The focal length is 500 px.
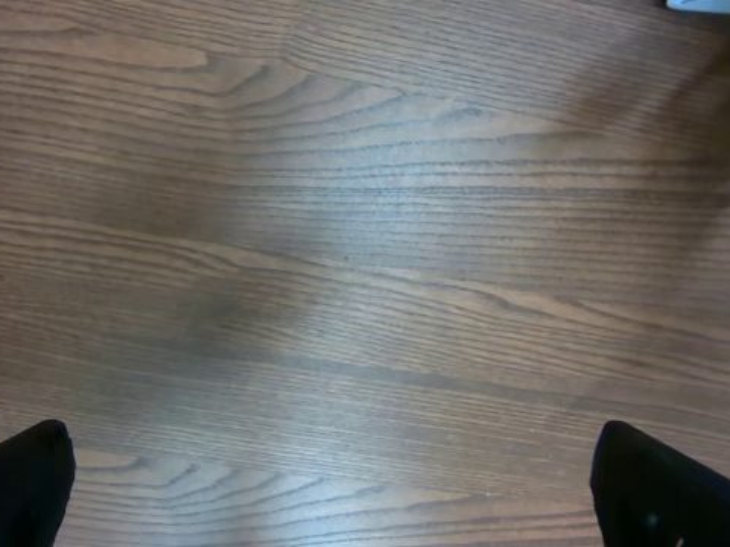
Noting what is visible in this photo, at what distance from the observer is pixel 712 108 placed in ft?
1.23

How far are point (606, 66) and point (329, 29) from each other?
195 mm

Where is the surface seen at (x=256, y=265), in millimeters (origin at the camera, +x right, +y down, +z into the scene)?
(-76, -6, 338)

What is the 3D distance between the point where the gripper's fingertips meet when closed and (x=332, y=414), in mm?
277

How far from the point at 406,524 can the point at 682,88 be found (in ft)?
1.25

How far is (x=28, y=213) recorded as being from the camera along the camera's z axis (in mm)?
308

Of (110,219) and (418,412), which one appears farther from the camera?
(418,412)

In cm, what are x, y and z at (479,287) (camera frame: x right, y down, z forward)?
(8.2, 1.1, 36.6)

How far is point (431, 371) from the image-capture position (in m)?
0.37

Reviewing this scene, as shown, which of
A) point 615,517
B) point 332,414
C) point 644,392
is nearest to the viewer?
point 615,517

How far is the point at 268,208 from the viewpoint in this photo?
13.12 inches

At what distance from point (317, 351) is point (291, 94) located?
0.18 meters

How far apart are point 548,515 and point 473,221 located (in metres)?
0.25

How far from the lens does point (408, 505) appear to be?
38.4 centimetres

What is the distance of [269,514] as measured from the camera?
1.205ft

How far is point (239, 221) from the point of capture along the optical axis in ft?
1.09

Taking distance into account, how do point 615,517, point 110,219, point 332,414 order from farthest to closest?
point 332,414 > point 110,219 > point 615,517

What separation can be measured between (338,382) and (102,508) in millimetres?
198

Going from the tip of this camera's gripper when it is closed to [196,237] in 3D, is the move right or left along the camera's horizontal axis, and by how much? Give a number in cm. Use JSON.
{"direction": "left", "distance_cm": 10.6}

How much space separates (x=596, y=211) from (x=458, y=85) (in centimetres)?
13.7

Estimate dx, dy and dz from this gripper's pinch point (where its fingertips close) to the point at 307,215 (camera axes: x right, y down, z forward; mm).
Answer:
(-31, -74, 243)

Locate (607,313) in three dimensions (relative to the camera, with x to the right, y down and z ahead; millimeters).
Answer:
(181, 30, 386)

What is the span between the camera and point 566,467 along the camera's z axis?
0.40m

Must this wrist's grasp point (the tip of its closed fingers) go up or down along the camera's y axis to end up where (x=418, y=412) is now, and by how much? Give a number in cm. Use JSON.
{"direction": "down", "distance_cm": 7.0}

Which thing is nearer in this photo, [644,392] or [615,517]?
[615,517]

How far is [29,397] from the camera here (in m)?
0.33

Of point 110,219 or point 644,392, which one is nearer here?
point 110,219
